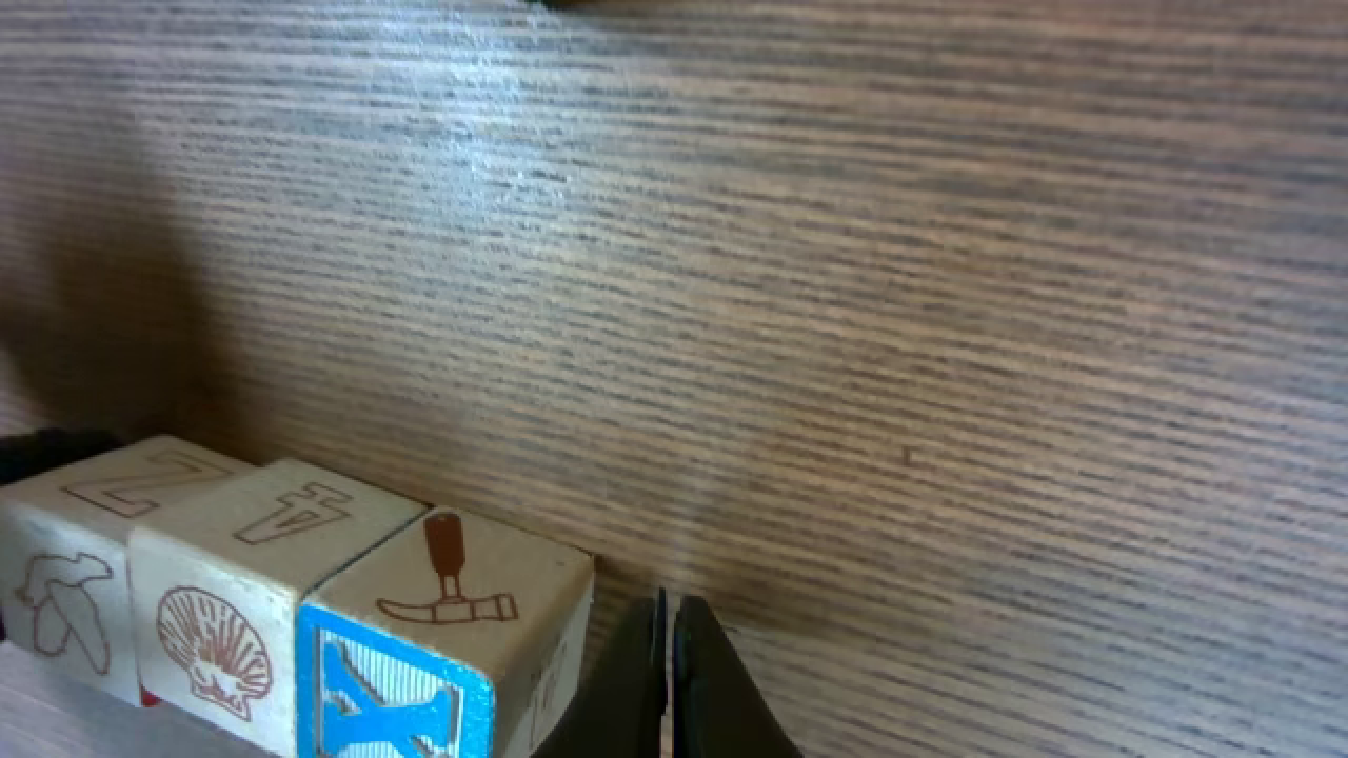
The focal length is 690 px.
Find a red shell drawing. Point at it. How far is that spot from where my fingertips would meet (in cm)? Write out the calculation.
Where the fingertips would meet: pixel (666, 627), depth ~ 9.5 cm
Red shell drawing: pixel (207, 634), depth ~ 9.4 cm
Ahead = object depth - fingertip depth = 9.4 - 9.5 = -0.1 cm
Right of the fingertips ~ -6.4 cm
Down from the fingertips ~ 0.1 cm
Total distance = sqrt(ahead**2 + right**2 + down**2) = sqrt((-0.1)**2 + (-6.4)**2 + 0.1**2) = 6.4 cm
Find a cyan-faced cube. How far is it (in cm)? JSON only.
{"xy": [443, 628], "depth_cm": 8.6}
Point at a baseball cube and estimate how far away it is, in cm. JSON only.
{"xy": [72, 508], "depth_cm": 10.3}
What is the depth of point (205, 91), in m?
0.109
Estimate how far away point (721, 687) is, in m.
0.067
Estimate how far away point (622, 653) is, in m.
0.074
